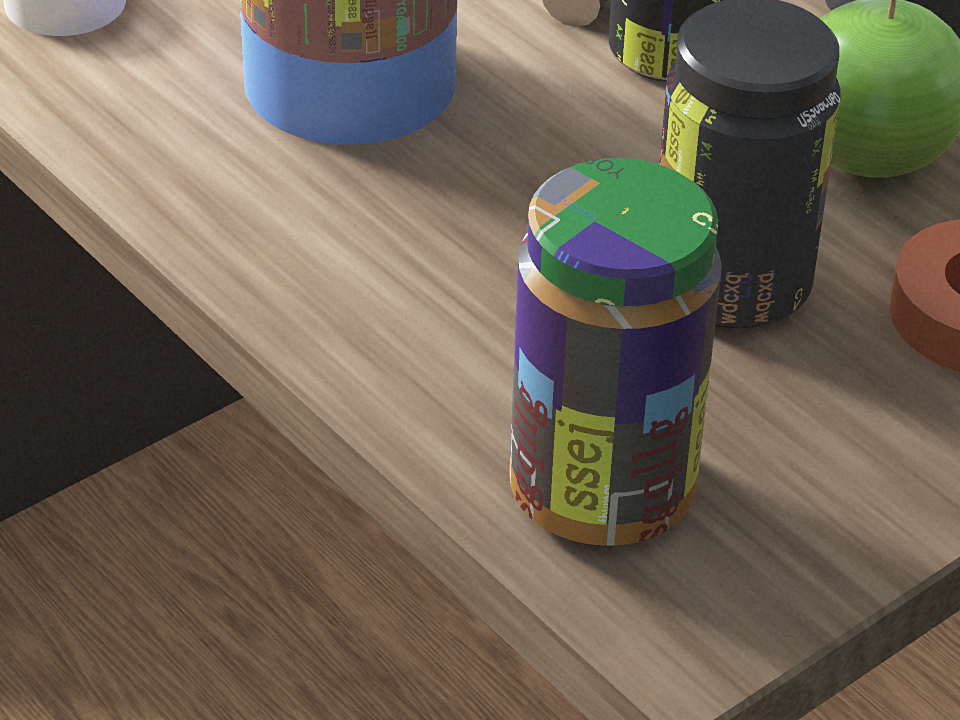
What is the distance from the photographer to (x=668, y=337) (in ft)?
2.493

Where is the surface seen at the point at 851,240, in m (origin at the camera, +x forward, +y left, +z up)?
(0.949, -0.144, 0.046)

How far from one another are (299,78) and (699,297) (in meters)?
0.267

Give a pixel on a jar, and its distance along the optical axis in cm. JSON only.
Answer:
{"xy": [756, 145], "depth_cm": 84.5}

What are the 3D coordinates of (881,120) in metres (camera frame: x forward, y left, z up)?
(0.936, -0.153, 0.091)

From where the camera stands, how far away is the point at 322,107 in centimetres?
97.6

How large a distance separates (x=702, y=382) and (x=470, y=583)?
0.110 metres

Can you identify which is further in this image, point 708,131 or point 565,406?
point 708,131

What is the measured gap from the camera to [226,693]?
191.2cm

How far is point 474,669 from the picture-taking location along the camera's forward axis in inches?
76.19

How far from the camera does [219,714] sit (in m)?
1.896

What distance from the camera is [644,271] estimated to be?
2.438ft

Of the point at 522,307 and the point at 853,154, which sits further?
the point at 853,154

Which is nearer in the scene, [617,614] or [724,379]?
[617,614]

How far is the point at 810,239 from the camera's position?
34.99 inches

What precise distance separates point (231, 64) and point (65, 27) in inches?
2.91

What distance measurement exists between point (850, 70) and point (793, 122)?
101 millimetres

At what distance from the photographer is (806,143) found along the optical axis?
85.1 centimetres
